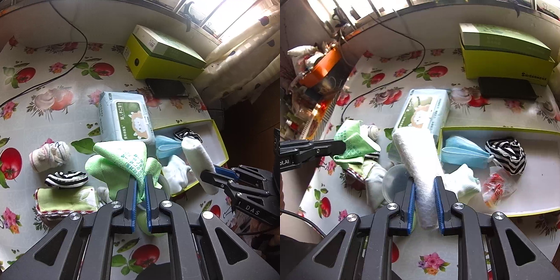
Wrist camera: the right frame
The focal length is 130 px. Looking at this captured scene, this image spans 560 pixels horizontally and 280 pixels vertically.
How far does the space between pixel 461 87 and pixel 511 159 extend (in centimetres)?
23.0

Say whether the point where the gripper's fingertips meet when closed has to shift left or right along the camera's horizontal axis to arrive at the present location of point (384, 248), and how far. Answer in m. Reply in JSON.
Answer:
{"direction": "left", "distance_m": 0.021}

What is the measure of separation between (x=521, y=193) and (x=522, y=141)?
0.346ft

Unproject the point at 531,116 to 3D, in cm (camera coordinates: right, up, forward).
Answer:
(26.2, 5.9, 22.7)

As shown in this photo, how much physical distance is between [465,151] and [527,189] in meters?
0.147

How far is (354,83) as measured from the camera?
0.477 metres

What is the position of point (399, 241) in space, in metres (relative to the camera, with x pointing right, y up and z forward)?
(-0.044, -0.204, 0.207)

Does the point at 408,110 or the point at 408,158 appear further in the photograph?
the point at 408,110

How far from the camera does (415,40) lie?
1.356 feet

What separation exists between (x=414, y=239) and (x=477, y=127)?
246 mm

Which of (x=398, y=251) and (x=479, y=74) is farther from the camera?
(x=479, y=74)

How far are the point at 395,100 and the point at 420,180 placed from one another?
32.1 centimetres

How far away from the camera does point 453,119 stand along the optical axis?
0.288 m

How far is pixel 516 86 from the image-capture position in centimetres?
26.3

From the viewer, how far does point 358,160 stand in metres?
0.156

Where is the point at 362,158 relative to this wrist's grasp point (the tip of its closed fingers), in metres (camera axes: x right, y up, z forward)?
(-0.079, 0.019, 0.033)

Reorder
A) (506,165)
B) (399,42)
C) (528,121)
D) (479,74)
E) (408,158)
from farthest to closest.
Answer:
(399,42), (479,74), (528,121), (506,165), (408,158)

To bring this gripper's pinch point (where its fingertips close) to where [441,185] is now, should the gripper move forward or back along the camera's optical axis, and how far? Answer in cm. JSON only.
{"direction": "back", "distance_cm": 2.6}

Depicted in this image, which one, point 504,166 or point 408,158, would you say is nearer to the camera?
point 408,158

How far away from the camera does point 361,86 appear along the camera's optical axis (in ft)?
1.588

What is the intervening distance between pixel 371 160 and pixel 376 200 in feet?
0.318

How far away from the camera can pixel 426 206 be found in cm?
10.3

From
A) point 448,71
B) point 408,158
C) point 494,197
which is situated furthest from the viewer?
point 448,71

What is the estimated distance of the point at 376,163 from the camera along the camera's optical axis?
275 millimetres

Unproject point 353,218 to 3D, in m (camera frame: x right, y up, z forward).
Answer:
(-0.040, -0.047, 0.062)

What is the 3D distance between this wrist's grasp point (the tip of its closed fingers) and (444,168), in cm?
11.9

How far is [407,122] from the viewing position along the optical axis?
23.8cm
